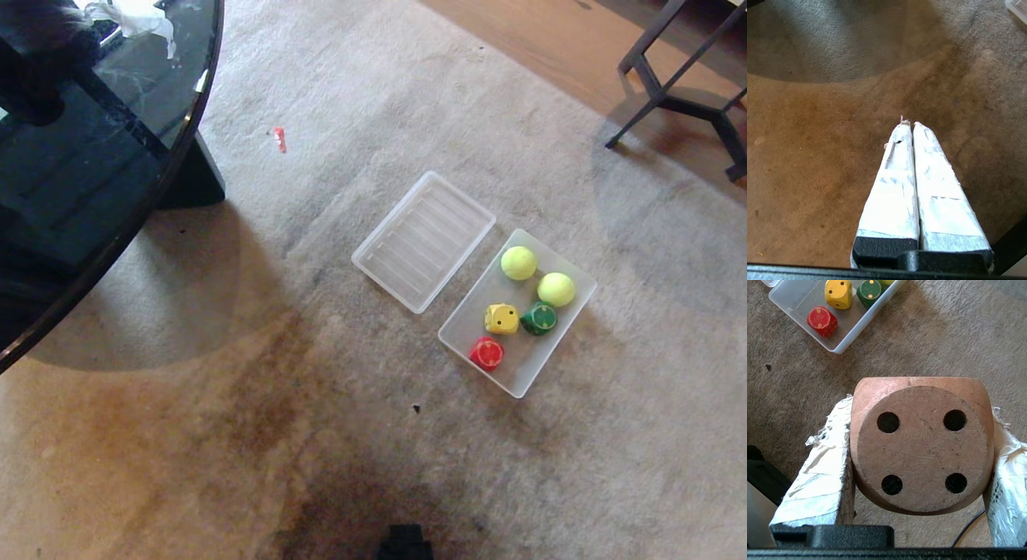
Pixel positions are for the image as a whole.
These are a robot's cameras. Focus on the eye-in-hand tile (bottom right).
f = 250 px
i need the depth for the surface at x=864, y=508
Use a full sentence.

Along the camera's viewing axis, the surface at x=864, y=508 is 57.8 cm out.

Would you say the surface at x=987, y=345 sits under 80 cm away from the camera? Answer yes or no.

yes

Guess how far the surface at x=1010, y=304 is from the lens. Use a full sentence.

The surface at x=1010, y=304 has a depth from the camera of 56.5 cm.

Is the surface at x=755, y=413 more distant from the camera than 95 cm? Answer yes or no.

no

I need to know if the surface at x=831, y=313 is closer than 30 cm to the camera. Answer yes or no.

no

